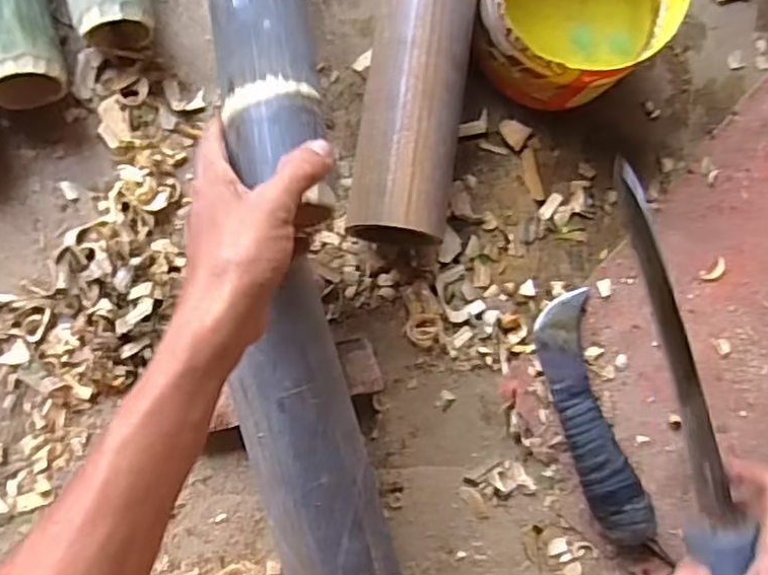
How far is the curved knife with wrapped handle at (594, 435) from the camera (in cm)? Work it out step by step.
Endpoints: (555, 297), (633, 550)
Physical size ≈ 22.3 cm
Size in pixels = √((633 − 555)² + (550 − 297)²) = 265 px
Focal length ≈ 670 px
Distance from the camera = focal length × physical size ÷ size in pixels = 670 × 22.3 ÷ 265 = 56.4 cm
